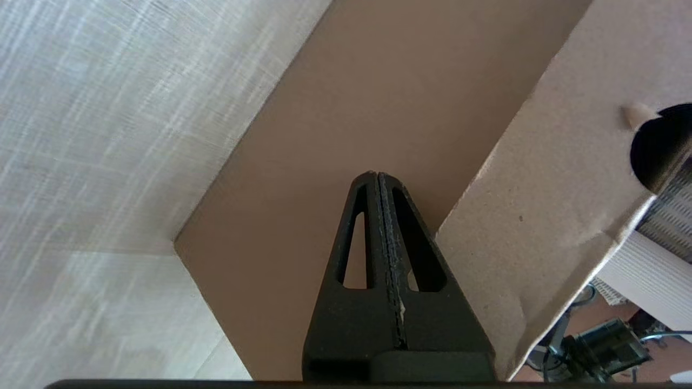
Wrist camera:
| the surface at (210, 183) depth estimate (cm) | 18.1 |
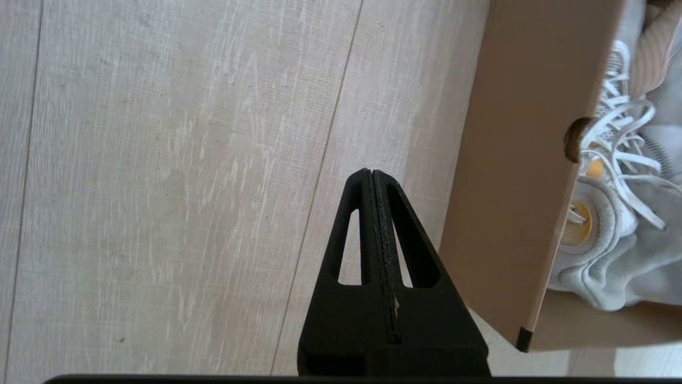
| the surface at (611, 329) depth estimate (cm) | 29.1 |
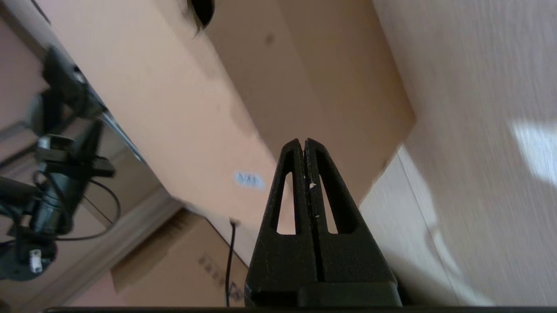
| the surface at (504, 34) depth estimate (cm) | 16.5 |
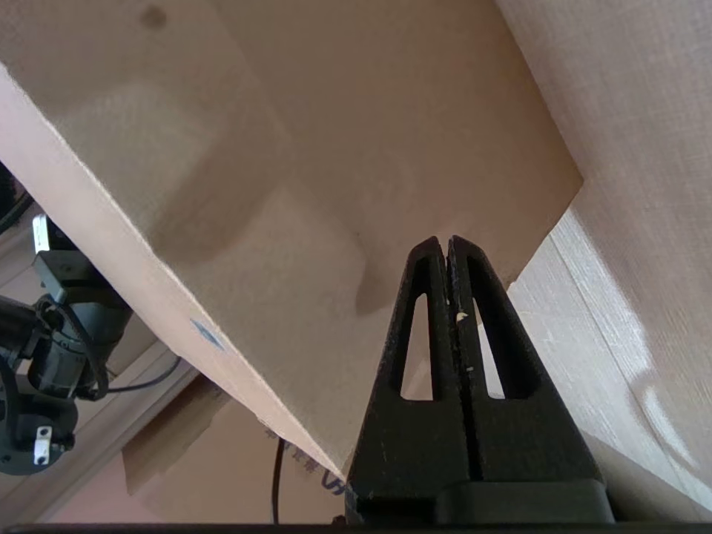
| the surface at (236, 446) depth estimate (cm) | 104.2 |
